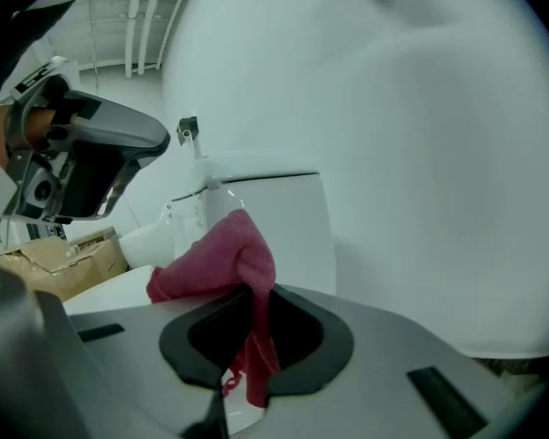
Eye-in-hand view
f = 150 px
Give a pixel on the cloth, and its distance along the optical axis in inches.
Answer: (220, 257), 4 inches
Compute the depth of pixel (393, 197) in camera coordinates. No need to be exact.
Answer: 10 inches
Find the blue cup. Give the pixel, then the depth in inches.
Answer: There isn't a blue cup in this view.
